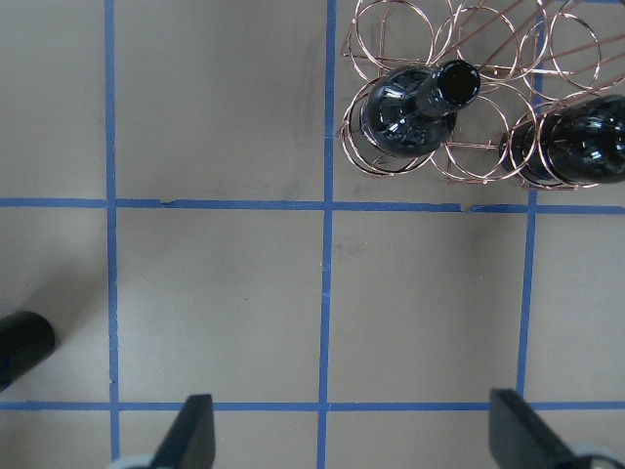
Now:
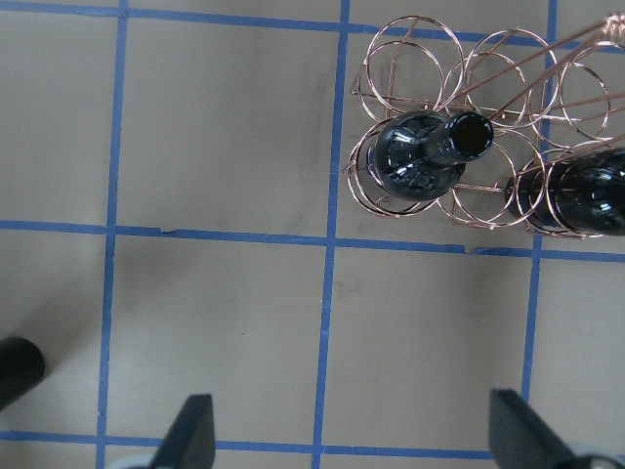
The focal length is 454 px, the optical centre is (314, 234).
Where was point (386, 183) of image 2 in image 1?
[379, 141]
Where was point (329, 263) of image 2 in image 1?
[328, 227]
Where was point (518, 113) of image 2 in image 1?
[509, 68]
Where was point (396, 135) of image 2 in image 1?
[387, 91]
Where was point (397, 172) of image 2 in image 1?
[390, 129]
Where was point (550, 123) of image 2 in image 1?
[542, 78]
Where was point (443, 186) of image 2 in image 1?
[435, 140]
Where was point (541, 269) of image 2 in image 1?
[536, 224]
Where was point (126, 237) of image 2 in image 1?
[127, 210]
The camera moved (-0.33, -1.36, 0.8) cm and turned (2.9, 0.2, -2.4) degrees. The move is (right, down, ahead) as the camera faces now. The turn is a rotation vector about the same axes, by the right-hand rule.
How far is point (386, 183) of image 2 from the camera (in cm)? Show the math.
Same point in image 1: (379, 141)
Lens distortion: small
Corrected for the turn = (379, 141) rotated by (-2.9, -0.2, 2.4) degrees = (380, 167)
Parallax in y = 167 − 183 = -16 px
Pixels from centre = 167 − 234 = -67 px
Depth = (focal length × move down − pixels from centre × move ahead) / parallax = (454 × (-1.36) − (-67) × 0.8) / (-16) = (-617.44 − (-53.6)) / (-16) = -563.84 / (-16) = 35.2 cm
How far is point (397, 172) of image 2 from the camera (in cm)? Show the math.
Same point in image 1: (390, 129)
Lens distortion: small
Corrected for the turn = (390, 129) rotated by (-2.9, -0.2, 2.4) degrees = (391, 156)
Parallax in y = 156 − 172 = -16 px
Pixels from centre = 156 − 234 = -78 px
Depth = (focal length × move down − pixels from centre × move ahead) / parallax = (454 × (-1.36) − (-78) × 0.8) / (-16) = (-617.44 − (-62.4)) / (-16) = -555.04 / (-16) = 34.7 cm
